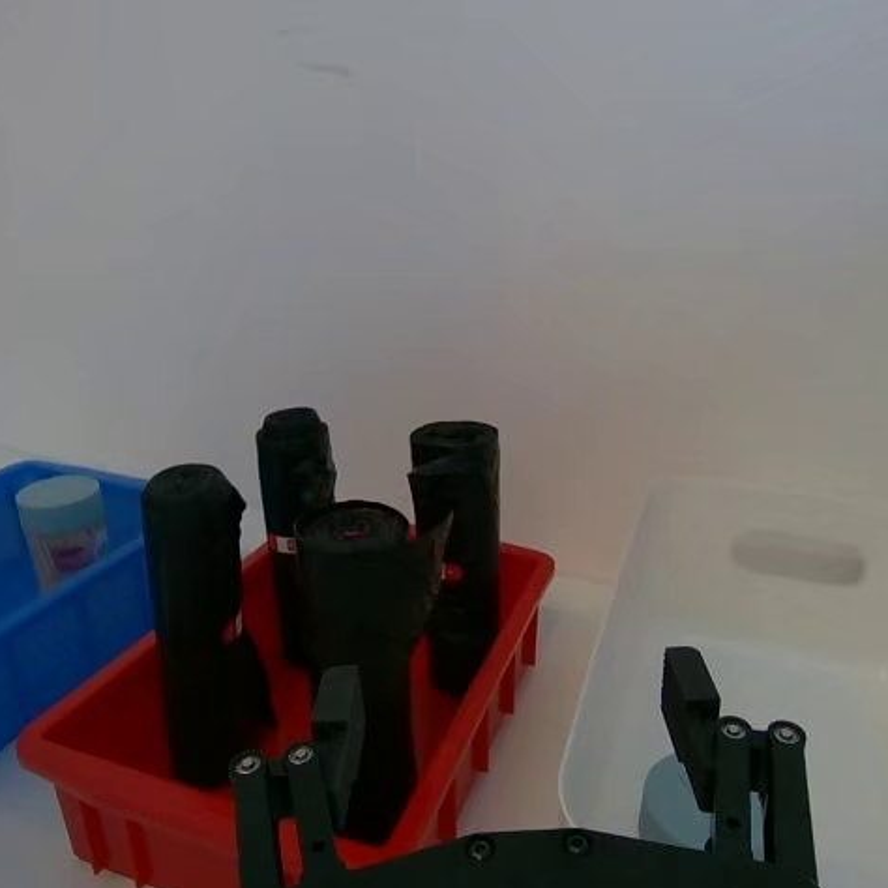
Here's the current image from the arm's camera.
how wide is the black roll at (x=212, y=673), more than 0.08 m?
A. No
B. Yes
A.
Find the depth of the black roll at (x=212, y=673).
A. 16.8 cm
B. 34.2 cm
B.
